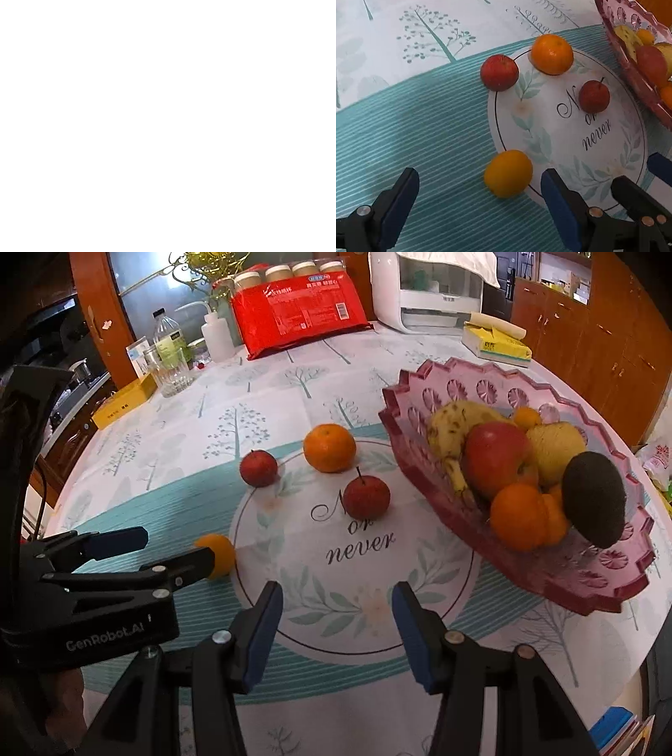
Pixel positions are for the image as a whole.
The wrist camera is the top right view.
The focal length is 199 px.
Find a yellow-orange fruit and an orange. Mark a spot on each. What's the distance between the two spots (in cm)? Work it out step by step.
Yellow-orange fruit: pixel (508, 173), depth ≈ 12.4 cm
Orange: pixel (552, 54), depth ≈ 17.6 cm
Gap in the image plane ≈ 11.2 cm
Depth gap = 17.6 - 12.4 = 5.2 cm
Distance = sqrt(gap in the image plane^2 + depth gap^2) = sqrt(11.2^2 + 5.2^2) = 12.3 cm
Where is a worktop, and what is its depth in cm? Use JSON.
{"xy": [414, 31], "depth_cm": 21.4}
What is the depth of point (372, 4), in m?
0.240
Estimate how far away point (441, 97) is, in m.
0.177
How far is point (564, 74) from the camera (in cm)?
20.5
